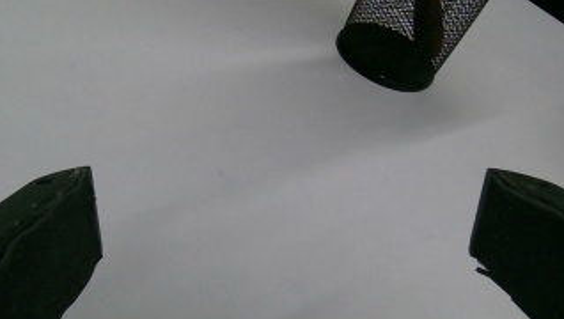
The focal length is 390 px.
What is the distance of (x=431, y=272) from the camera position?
18.9 cm

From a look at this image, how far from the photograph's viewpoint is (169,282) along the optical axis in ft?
0.477

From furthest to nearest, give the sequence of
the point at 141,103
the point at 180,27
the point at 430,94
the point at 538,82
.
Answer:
the point at 538,82
the point at 430,94
the point at 180,27
the point at 141,103

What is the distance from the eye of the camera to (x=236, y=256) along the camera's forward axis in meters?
0.162

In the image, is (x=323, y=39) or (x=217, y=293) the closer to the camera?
(x=217, y=293)

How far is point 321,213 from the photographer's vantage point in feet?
0.632

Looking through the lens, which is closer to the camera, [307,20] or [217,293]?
[217,293]

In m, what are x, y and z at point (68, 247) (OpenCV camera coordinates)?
(-0.042, 0.017, 0.073)

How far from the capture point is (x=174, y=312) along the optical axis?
5.44 inches

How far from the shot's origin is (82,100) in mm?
195

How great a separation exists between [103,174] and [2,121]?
5.5 centimetres

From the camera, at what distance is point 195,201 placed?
0.175 metres

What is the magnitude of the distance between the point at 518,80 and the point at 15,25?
40.6 centimetres

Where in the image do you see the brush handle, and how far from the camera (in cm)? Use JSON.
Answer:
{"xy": [426, 9], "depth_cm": 25.3}

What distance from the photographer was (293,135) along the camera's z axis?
0.741ft

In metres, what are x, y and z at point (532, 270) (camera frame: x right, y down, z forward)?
(0.048, 0.021, 0.075)

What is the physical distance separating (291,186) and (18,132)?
13.1 centimetres

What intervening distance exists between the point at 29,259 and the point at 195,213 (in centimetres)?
10.8
